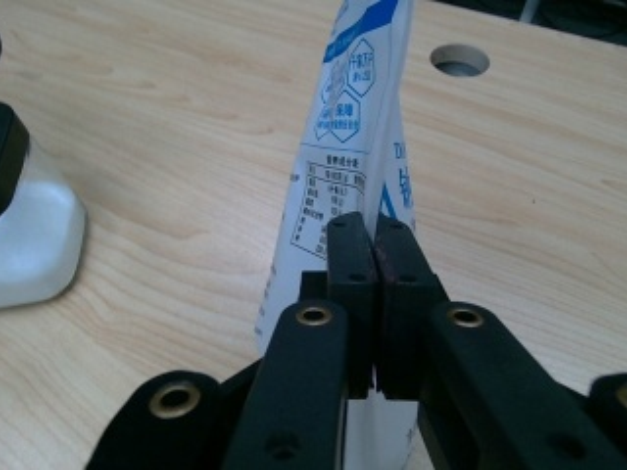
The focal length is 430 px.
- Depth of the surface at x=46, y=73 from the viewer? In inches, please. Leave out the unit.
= 14.7
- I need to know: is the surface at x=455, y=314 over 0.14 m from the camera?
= No.
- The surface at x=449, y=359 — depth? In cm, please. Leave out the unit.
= 6.4
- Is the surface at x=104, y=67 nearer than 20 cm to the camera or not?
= No.
